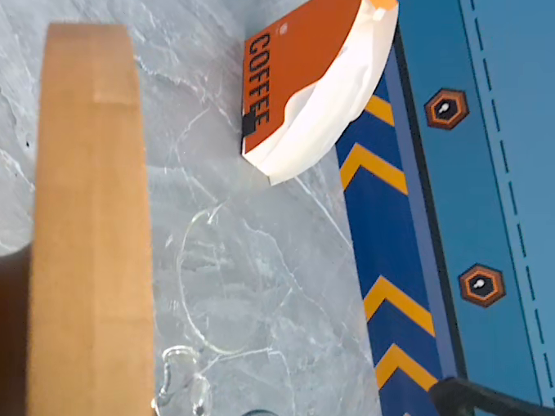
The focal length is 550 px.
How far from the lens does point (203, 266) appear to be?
478 millimetres

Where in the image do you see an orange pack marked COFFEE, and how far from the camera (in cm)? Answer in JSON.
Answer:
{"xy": [294, 55], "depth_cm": 55.7}

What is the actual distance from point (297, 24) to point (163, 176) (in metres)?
0.21

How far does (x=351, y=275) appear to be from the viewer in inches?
28.45

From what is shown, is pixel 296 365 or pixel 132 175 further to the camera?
pixel 296 365

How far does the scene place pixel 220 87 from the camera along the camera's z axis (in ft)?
1.82

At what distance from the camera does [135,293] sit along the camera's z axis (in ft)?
0.17

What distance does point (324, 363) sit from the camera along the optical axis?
0.63 meters

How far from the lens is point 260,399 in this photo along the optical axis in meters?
0.51

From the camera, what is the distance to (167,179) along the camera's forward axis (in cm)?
45.8

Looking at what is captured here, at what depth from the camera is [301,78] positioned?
1.774ft

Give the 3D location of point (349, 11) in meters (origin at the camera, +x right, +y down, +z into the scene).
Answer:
(0.052, -0.157, 0.536)

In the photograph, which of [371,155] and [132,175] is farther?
[371,155]

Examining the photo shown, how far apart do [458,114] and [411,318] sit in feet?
0.77

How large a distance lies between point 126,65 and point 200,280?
41.3 cm

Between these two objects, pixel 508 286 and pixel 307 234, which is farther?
pixel 508 286

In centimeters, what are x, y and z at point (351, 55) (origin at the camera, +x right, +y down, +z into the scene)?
(5.4, -12.0, 53.2)
